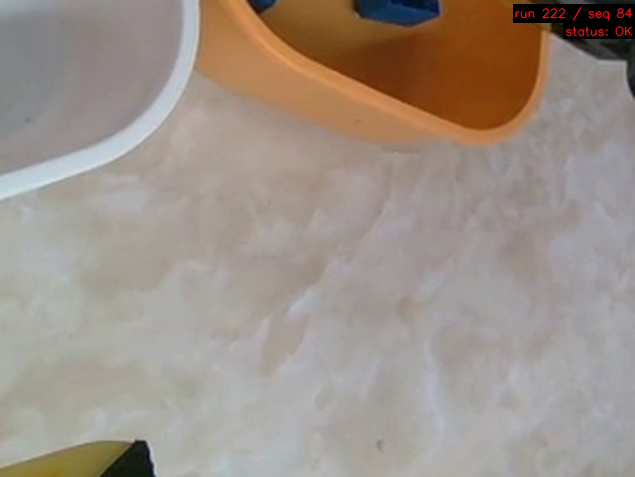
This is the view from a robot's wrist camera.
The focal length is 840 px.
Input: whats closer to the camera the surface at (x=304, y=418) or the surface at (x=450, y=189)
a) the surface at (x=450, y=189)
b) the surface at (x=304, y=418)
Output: b
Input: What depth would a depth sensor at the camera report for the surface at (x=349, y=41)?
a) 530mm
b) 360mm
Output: b
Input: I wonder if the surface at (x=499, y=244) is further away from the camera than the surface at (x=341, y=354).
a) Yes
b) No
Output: a
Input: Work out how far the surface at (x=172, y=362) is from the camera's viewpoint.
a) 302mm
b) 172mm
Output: a
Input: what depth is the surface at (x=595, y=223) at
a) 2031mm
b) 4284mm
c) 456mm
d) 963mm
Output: c
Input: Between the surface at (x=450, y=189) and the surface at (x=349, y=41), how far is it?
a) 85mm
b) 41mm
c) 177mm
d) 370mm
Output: a
